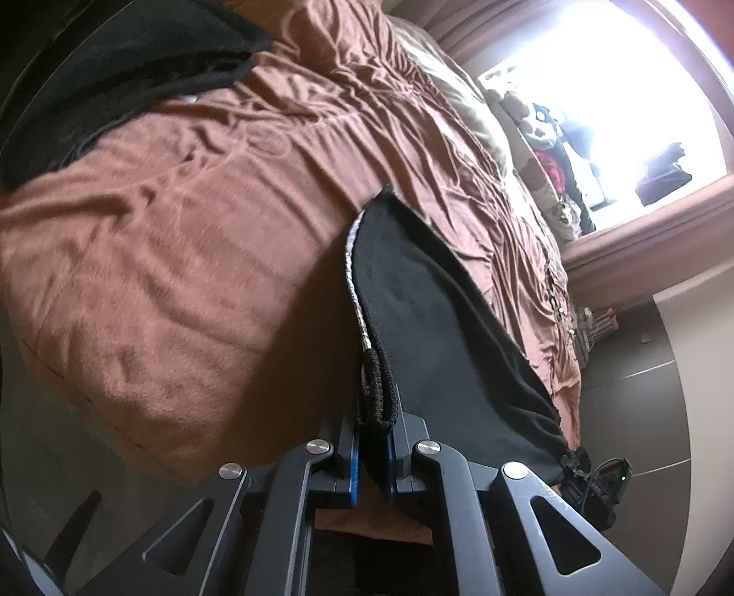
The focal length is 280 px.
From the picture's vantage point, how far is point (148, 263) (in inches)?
5.21

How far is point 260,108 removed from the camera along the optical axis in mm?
233

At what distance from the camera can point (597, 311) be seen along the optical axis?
1545 mm

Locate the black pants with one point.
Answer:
[441, 321]

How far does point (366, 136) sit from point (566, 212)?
1653mm

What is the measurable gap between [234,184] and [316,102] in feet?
0.738

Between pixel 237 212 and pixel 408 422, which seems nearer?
pixel 408 422

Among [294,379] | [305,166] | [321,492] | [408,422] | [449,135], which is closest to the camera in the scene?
[321,492]

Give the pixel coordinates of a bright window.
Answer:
(618,92)

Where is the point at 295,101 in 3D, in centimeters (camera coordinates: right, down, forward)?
(-8.8, -26.2, 26.2)

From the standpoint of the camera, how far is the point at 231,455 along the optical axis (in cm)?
13.9

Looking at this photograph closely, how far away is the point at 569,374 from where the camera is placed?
0.747m

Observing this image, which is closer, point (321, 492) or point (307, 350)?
point (321, 492)

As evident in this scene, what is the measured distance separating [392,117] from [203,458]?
22.53 inches

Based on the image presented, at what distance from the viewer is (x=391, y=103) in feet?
1.478

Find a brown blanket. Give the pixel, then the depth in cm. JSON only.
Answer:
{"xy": [192, 238], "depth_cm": 15.9}

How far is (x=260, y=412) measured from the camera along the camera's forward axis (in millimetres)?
159

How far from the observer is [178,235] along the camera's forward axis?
0.499 ft

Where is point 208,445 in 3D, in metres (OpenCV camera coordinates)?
(-0.090, 0.073, 0.130)

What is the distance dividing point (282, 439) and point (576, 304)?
212.4cm
